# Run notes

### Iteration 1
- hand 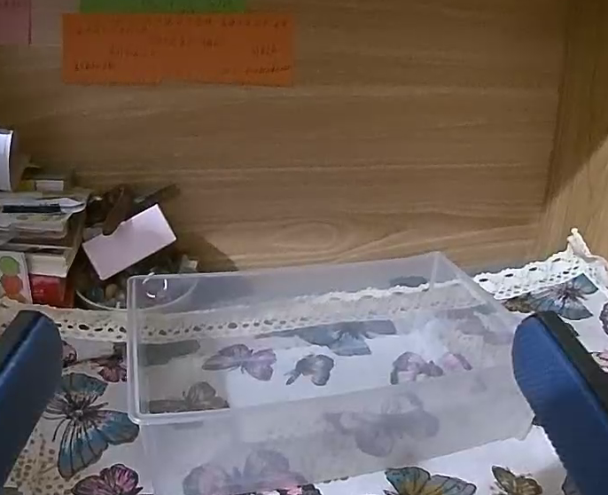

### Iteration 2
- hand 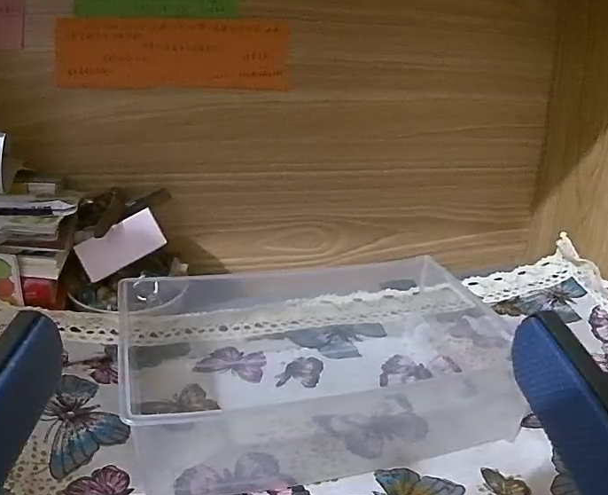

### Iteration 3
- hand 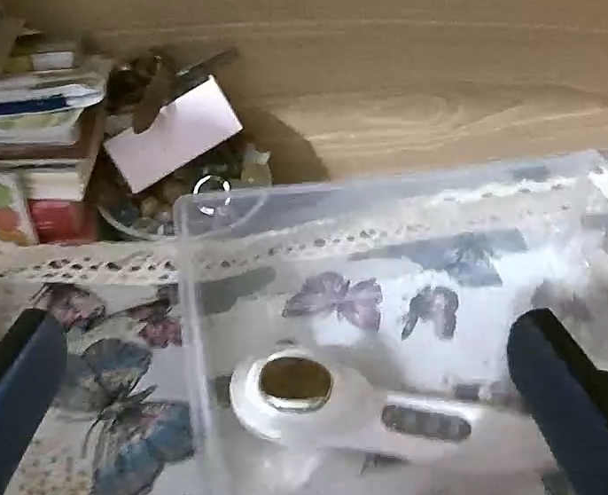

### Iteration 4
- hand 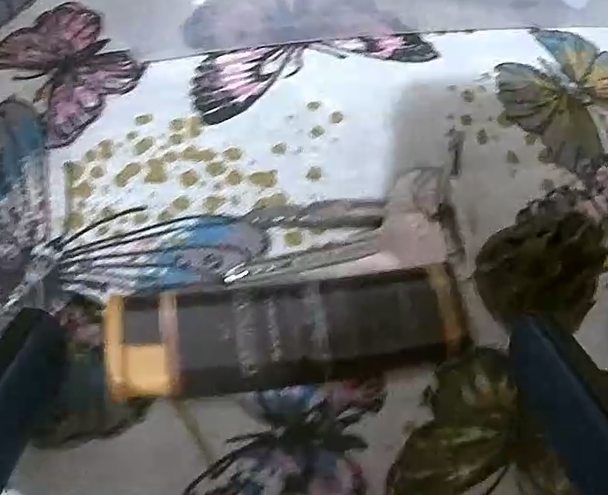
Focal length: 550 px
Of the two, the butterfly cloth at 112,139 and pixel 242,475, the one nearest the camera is pixel 242,475.
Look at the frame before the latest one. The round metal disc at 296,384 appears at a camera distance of 22cm.
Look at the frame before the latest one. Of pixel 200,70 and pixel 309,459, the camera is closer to pixel 309,459.
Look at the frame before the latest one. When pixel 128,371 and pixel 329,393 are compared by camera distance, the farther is pixel 128,371.
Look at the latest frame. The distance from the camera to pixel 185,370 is 11cm.
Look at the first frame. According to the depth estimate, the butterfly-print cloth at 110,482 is 29cm from the camera.
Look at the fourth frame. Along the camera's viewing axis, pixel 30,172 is 13cm out.
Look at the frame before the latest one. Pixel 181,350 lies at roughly 27cm from the camera.
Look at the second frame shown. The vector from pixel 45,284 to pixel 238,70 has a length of 25cm.
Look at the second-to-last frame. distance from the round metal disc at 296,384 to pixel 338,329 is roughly 8cm
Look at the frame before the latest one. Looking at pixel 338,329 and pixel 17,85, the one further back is pixel 338,329.
